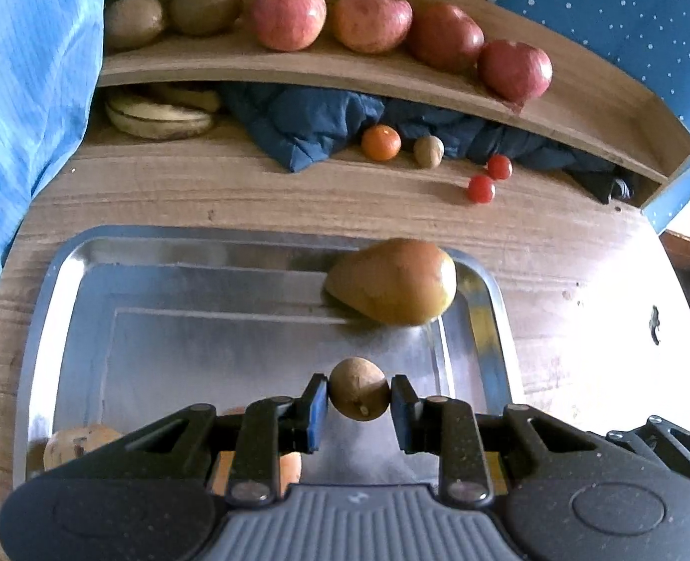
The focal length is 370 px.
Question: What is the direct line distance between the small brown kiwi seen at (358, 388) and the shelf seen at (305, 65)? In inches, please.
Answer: 9.6 inches.

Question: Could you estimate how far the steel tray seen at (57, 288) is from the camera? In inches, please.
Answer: 7.1 inches.

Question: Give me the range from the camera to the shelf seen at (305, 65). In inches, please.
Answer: 10.0 inches.

